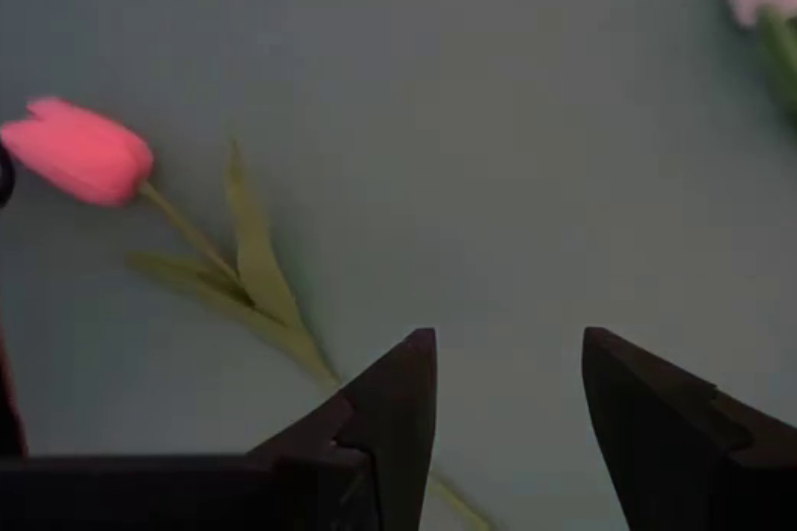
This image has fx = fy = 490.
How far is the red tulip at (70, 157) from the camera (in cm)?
18.7
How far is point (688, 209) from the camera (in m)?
0.25
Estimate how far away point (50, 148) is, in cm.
17.8
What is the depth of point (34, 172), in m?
0.20
